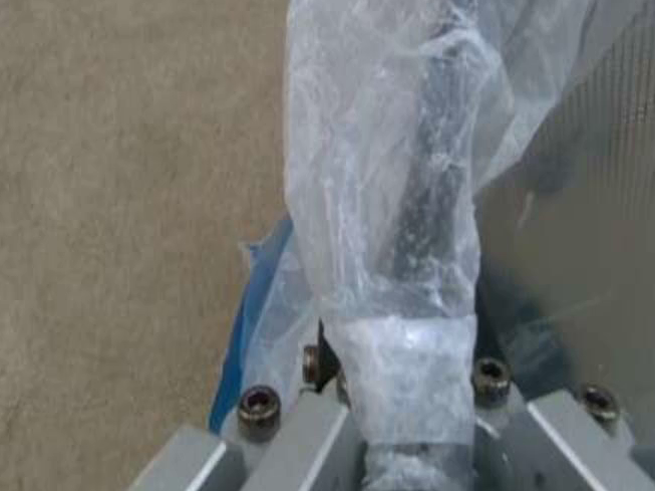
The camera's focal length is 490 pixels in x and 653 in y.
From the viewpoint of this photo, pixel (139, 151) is 44.6 centimeters away.
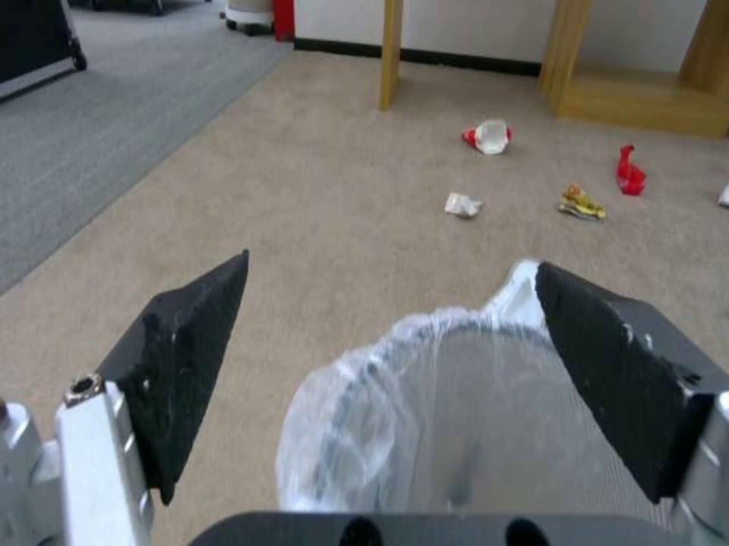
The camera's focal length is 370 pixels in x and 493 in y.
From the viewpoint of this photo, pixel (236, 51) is 184.6 centimeters away.
